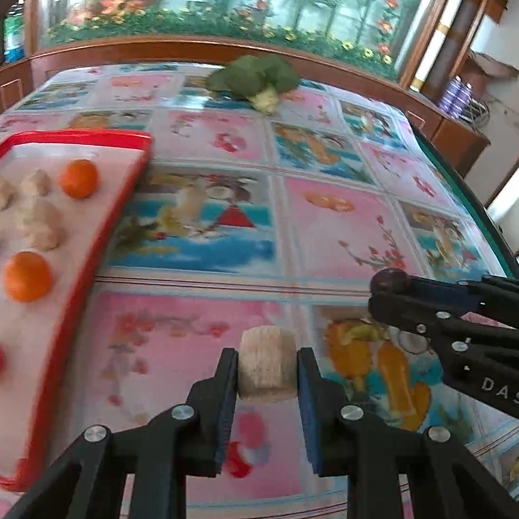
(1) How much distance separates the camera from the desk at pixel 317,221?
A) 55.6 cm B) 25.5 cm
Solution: B
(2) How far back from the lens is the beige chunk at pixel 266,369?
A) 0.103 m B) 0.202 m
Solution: A
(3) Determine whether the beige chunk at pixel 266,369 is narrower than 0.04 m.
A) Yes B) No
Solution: A
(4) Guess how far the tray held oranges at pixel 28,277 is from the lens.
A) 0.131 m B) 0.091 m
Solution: A
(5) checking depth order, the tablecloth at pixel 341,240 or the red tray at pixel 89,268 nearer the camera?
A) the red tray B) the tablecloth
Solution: A
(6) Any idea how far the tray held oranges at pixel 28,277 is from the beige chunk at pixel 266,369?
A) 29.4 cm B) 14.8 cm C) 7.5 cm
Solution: B
